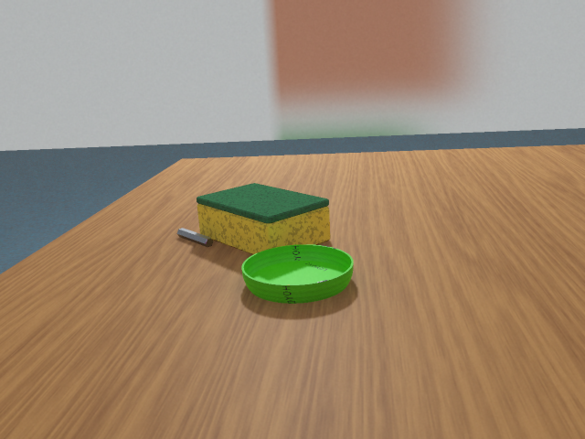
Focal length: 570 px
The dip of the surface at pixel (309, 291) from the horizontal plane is 81 degrees.
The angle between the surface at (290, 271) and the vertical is 90 degrees.
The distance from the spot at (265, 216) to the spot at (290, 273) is 5.4 centimeters.
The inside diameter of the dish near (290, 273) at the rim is 7.8 centimeters.
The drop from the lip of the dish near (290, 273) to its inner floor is 1.2 centimeters.
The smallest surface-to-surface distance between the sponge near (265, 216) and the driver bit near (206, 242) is 0.6 centimeters.
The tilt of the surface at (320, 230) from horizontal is 90 degrees.
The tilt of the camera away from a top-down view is 73 degrees.
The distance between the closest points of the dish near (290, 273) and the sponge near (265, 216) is 0.8 centimeters.
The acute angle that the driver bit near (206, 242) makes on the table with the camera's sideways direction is 47 degrees.
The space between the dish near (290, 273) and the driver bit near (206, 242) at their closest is 7.9 centimeters.
